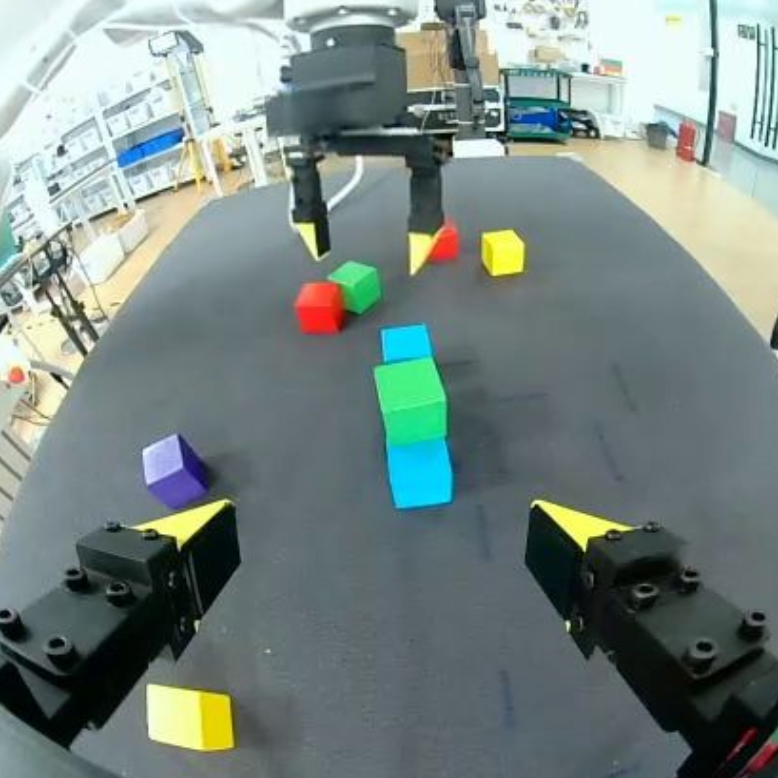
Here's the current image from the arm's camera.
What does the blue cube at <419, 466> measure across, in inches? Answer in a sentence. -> The blue cube at <419, 466> has a width of 1.2 in.
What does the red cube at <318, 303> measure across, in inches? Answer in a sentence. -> The red cube at <318, 303> has a width of 1.5 in.
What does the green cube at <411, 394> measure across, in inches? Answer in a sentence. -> The green cube at <411, 394> has a width of 1.1 in.
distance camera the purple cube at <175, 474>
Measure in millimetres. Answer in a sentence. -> The z-distance from the camera to the purple cube at <175, 474> is 201 mm.
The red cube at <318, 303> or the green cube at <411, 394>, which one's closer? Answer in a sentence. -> Between the green cube at <411, 394> and the red cube at <318, 303>, the lens is nearest to the green cube.
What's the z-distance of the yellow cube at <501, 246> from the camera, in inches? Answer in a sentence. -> The distance from the camera to the yellow cube at <501, 246> is 13.1 in.
